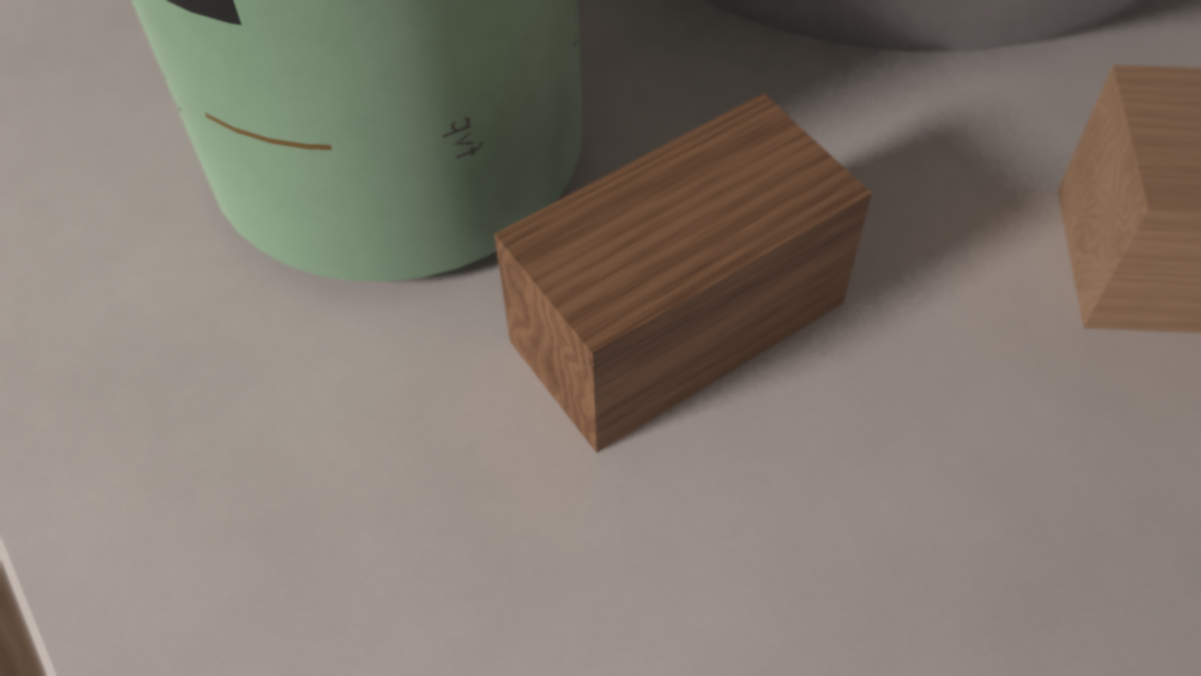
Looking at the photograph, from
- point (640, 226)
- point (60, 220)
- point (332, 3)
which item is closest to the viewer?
point (332, 3)

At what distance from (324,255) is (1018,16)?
0.558 feet

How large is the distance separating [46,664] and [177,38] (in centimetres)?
11.6

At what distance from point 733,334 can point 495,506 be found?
0.191 feet

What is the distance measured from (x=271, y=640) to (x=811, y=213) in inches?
5.05

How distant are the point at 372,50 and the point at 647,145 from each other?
0.316ft

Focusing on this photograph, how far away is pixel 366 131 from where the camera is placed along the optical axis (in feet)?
0.73

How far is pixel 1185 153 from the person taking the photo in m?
0.23

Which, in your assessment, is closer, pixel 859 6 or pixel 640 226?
pixel 640 226

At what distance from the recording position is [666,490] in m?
0.24

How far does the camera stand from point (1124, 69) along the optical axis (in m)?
0.24

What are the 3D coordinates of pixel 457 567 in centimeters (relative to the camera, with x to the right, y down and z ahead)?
(-2.7, 4.3, 22.8)

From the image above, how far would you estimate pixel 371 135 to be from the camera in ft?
0.73

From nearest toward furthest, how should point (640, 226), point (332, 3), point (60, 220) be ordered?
point (332, 3) < point (640, 226) < point (60, 220)

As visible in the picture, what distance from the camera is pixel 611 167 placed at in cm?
28.5

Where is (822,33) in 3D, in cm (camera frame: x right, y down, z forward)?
(5.6, -7.7, 30.3)

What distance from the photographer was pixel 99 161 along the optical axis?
289mm

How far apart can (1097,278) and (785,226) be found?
72 millimetres

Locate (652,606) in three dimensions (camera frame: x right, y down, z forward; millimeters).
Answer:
(10, 50, 223)

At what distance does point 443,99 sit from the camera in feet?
0.73

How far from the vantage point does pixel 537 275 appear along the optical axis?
0.727 ft

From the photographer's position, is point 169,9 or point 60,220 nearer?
point 169,9

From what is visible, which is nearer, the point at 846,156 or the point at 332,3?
the point at 332,3
